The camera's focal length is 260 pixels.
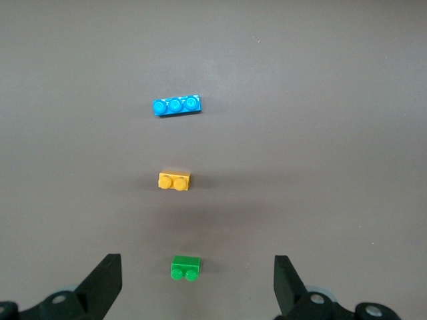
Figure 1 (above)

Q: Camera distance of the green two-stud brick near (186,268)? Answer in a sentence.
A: The range from the camera to the green two-stud brick near (186,268) is 57.4 cm.
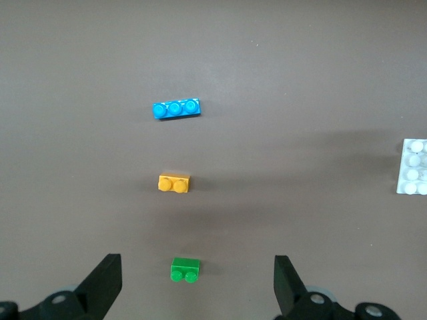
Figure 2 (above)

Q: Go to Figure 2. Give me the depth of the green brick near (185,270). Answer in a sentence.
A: The green brick near (185,270) sits 57.7 cm from the camera.
